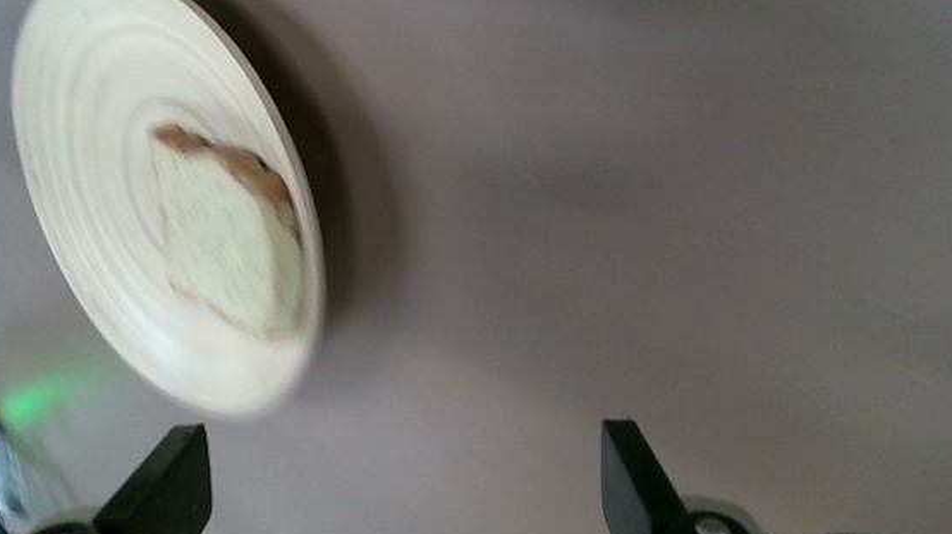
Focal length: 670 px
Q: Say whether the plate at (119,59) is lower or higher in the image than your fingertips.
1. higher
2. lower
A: 1
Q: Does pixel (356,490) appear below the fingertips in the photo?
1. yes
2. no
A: 1
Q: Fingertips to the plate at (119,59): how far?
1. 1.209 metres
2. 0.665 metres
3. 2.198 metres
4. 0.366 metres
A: 4
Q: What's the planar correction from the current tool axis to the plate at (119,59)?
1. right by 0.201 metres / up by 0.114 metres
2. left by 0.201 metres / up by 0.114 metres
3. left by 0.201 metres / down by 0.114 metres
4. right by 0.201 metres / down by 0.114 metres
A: 2
